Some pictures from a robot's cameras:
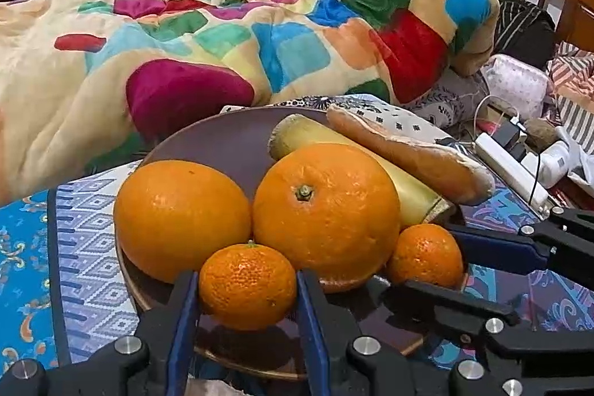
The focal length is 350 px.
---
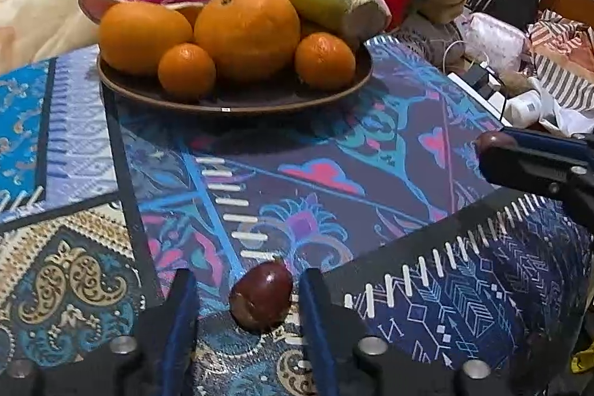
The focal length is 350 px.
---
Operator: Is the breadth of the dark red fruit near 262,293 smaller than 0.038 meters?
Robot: Yes.
